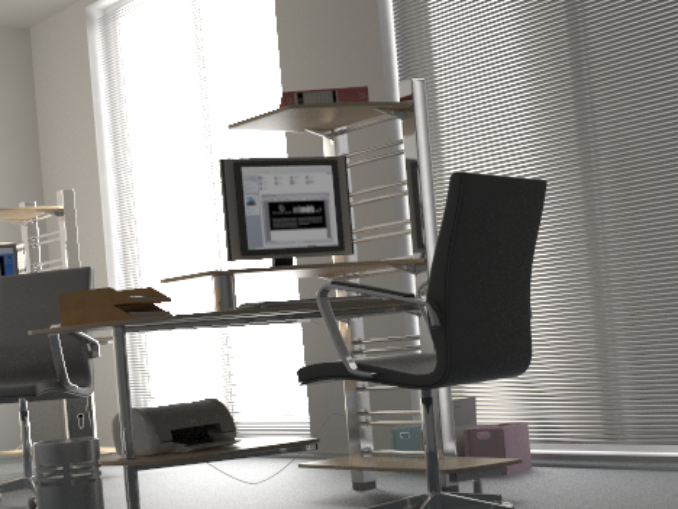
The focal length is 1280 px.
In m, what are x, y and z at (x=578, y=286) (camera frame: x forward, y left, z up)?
(5.48, -1.00, -0.14)

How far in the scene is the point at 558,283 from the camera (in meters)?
5.56

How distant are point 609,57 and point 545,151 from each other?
19.2 inches

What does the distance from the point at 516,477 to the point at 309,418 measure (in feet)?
5.95

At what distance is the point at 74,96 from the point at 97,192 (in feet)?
2.32

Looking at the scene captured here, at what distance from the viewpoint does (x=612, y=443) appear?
17.6ft

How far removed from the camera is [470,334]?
3706mm

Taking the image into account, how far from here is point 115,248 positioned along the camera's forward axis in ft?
27.6

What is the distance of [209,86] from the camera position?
24.7ft

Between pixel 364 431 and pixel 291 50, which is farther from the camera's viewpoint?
pixel 291 50

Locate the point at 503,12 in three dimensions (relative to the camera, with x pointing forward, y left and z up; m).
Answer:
(5.79, -0.72, 1.06)

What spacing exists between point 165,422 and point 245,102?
333cm

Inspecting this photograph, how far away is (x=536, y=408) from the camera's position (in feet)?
18.6

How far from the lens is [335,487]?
5307 millimetres

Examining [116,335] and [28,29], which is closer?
[116,335]

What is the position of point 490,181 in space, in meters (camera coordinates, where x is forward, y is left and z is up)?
(3.70, -0.43, 0.20)

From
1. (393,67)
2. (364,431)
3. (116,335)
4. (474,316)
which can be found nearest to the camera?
(474,316)

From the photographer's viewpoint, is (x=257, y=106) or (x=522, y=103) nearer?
(x=522, y=103)

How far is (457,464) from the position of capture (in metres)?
4.54

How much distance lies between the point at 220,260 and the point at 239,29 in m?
1.35

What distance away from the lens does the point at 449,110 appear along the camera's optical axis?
6045 mm

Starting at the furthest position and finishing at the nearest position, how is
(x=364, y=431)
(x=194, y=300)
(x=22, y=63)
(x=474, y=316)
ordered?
1. (x=22, y=63)
2. (x=194, y=300)
3. (x=364, y=431)
4. (x=474, y=316)

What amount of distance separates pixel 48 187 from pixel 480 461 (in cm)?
520
